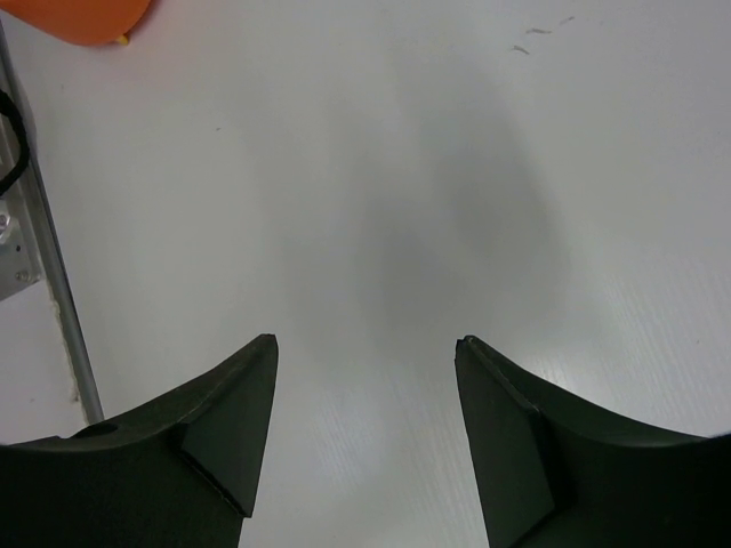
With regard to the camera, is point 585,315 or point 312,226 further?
point 312,226

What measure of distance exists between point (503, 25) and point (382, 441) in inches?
13.05

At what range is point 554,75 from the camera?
323 mm

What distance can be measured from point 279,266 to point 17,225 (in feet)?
0.965

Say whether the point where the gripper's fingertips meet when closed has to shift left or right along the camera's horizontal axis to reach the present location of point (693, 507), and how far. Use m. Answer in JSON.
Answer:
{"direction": "right", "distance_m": 0.036}

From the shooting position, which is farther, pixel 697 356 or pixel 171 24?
pixel 171 24

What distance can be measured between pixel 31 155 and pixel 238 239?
26.5 cm

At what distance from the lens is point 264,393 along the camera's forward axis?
0.131m

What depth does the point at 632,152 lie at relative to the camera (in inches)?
12.15

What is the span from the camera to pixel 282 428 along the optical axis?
378mm

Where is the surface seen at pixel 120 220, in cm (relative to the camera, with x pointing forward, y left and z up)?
(42.9, 24.4, 5.7)

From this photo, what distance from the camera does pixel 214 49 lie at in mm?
403

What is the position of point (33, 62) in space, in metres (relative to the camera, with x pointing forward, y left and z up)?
(0.463, 0.354, 0.226)

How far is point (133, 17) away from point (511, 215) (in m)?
0.381

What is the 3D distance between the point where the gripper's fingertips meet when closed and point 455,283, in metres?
0.203

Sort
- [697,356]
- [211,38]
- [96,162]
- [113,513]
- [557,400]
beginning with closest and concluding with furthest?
[113,513]
[557,400]
[697,356]
[211,38]
[96,162]

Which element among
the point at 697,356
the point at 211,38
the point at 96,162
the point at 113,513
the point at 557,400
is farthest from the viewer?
the point at 96,162

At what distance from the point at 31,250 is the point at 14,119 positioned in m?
0.134

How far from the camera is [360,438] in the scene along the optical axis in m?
0.359

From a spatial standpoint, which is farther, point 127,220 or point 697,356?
point 127,220

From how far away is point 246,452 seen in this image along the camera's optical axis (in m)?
0.111

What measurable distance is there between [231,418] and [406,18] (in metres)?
0.354

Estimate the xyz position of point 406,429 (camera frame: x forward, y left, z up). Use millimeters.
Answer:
(349, -25, -117)

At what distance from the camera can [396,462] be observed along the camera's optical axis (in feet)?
1.150

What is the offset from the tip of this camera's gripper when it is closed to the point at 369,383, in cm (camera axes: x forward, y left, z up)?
(20.9, 0.1, -6.1)

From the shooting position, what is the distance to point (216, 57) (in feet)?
1.320

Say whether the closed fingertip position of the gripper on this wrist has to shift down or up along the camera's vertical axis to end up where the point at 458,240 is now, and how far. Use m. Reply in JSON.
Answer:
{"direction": "up", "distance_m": 0.051}
